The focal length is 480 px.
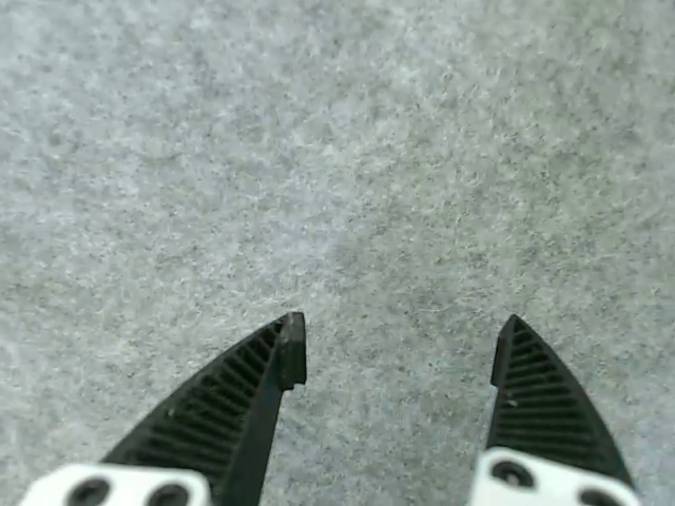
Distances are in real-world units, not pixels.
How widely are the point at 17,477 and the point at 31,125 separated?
0.375 feet

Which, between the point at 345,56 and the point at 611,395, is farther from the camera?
the point at 611,395

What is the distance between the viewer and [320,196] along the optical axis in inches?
5.51

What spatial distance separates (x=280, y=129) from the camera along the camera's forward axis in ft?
0.44

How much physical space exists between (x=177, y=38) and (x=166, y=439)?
3.90 inches

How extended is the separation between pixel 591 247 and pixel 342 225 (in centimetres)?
7.8

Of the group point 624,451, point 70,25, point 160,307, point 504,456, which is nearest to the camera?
point 504,456

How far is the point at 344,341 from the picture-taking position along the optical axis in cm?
15.2

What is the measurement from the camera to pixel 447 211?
0.470 feet

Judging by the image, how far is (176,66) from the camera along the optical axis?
0.422ft

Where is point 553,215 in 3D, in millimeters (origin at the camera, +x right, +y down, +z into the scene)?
(69, -10, 146)

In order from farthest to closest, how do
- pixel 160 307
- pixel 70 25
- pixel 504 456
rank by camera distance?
pixel 160 307 → pixel 70 25 → pixel 504 456

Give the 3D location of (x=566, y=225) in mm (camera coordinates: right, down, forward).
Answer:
(74, -7, 148)

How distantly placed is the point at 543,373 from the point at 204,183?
0.325ft

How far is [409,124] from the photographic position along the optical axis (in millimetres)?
136

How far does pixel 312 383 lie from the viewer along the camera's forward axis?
155 millimetres

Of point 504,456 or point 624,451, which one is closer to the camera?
point 504,456

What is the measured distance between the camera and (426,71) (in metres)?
0.13

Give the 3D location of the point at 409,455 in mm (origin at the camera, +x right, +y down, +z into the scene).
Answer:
(29, 71, 165)

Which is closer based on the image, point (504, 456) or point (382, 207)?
point (504, 456)

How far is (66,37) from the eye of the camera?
125mm

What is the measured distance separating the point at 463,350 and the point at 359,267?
4.5 cm

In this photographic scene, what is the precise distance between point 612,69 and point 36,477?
21.8 centimetres
